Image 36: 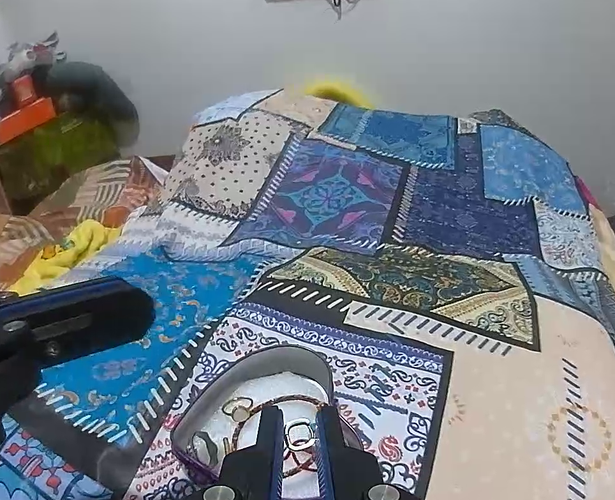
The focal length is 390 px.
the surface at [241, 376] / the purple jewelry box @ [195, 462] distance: 0.064 m.
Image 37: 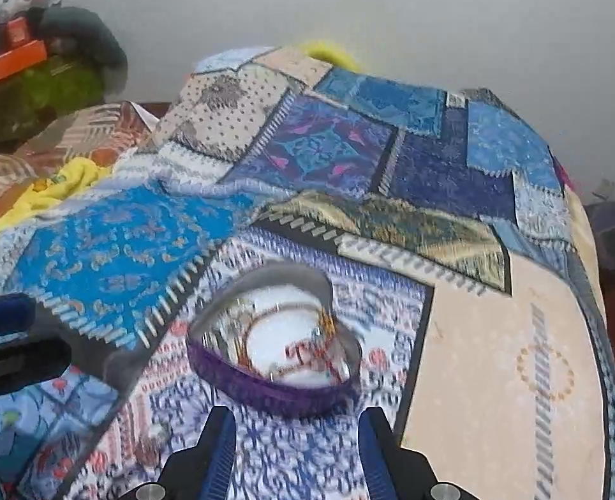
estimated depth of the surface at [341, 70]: 0.807 m.
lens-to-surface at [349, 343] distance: 0.219 m.
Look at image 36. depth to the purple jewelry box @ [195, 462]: 0.164 m.
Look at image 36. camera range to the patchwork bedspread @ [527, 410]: 0.220 m.
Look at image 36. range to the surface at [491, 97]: 1.217 m.
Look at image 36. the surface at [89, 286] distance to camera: 0.122 m.
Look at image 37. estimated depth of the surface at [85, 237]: 0.327 m.
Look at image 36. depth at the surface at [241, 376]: 0.220 m.
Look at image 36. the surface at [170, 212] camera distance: 0.541 m.
